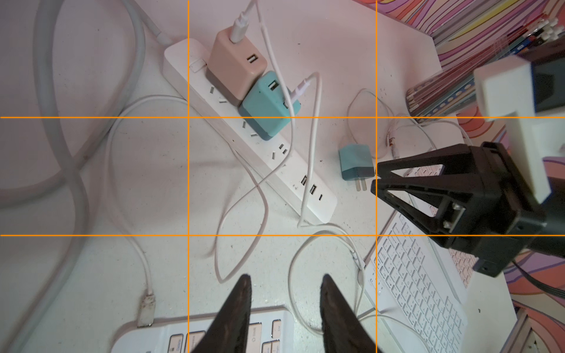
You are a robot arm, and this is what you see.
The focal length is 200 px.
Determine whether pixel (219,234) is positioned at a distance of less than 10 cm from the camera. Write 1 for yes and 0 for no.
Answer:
0
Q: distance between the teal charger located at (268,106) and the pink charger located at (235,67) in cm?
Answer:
It's about 4.0 cm.
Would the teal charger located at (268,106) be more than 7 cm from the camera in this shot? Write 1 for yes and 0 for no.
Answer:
1
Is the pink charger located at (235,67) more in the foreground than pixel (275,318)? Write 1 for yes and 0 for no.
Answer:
1
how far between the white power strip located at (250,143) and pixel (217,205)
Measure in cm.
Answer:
Roughly 6.6 cm.
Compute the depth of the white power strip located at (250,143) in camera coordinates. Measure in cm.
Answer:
That's 19.7 cm.
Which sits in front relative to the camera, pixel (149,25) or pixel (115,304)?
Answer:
Looks like pixel (115,304).
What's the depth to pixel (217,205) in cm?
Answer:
It's about 19.4 cm away.
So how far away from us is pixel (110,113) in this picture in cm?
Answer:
I'd say 16.4 cm.
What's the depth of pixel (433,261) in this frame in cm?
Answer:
The depth is 34.5 cm.
